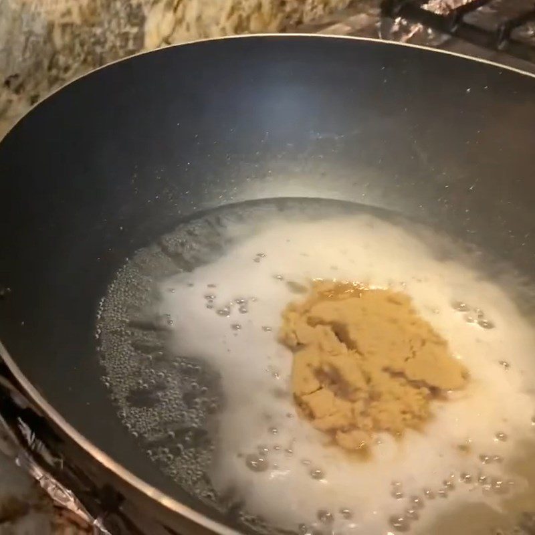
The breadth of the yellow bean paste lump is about 7 cm.
